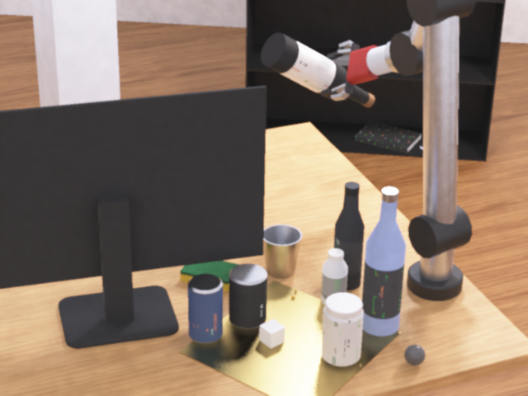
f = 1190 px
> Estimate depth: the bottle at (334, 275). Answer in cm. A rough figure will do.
About 236 centimetres
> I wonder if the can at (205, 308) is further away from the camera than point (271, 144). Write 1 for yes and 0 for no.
0
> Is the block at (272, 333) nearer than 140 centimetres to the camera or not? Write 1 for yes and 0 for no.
0
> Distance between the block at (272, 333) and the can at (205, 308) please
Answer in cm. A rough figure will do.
About 14 centimetres
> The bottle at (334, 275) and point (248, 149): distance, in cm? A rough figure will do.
About 32 centimetres
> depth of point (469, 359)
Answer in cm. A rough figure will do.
About 226 centimetres
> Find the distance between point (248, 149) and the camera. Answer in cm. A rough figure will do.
About 225 centimetres
